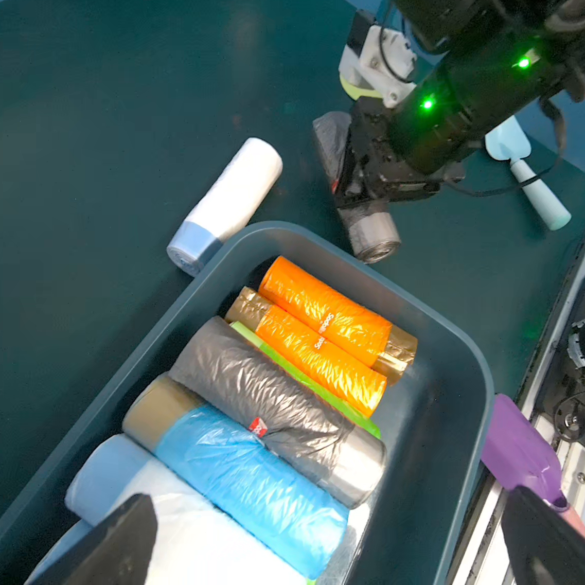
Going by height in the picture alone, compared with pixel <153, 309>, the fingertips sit lower.
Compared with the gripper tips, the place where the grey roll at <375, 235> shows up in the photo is higher.
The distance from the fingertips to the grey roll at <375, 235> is 0.262 metres.
